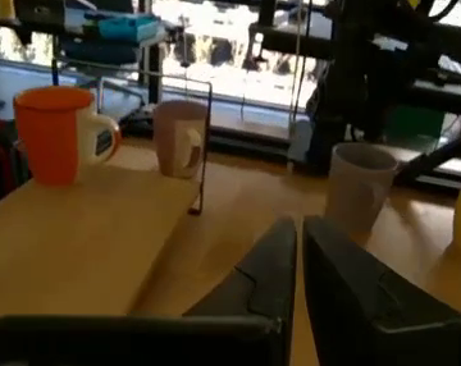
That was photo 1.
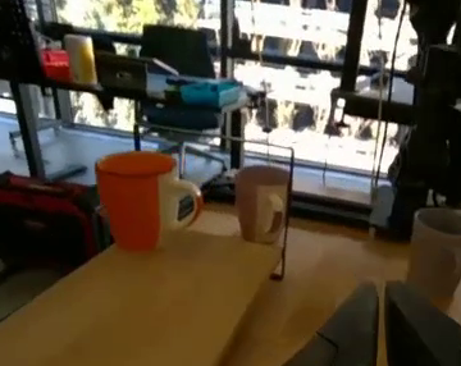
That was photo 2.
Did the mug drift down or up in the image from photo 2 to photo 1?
up
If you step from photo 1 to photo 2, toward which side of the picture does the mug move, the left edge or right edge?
right edge
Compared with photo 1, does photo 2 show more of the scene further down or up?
up
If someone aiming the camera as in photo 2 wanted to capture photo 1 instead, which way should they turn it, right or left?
right
